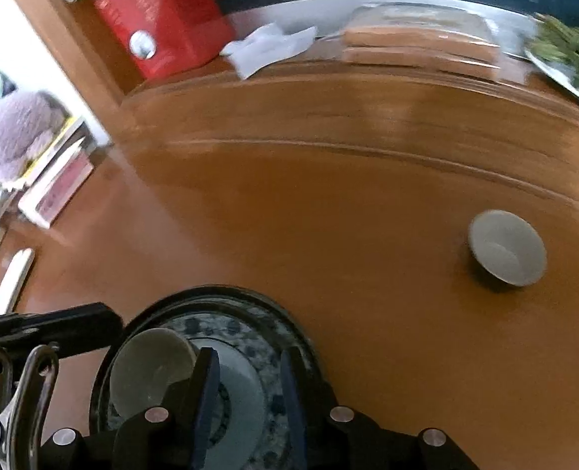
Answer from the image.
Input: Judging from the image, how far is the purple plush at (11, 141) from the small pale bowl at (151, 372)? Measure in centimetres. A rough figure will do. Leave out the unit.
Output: 53
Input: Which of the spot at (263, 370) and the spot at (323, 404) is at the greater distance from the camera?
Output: spot at (263, 370)
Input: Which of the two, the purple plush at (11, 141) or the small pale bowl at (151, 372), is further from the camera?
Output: purple plush
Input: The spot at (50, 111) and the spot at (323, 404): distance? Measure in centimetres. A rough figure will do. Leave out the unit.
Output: 67
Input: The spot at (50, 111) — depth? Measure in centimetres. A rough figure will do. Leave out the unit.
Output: 44
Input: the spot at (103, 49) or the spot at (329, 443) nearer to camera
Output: spot at (329, 443)
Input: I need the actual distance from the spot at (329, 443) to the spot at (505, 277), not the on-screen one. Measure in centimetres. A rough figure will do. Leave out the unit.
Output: 16
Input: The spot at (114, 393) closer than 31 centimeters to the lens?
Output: Yes
